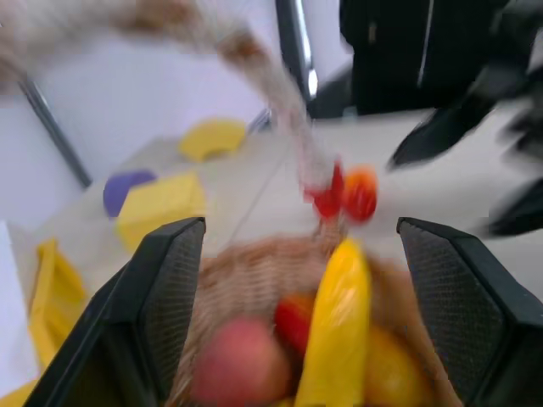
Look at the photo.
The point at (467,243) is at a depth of 7.5 centimeters.
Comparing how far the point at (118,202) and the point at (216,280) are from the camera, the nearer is the point at (216,280).
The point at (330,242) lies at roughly 21.4 centimeters from the camera.
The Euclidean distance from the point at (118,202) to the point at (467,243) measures 53.7 centimeters.
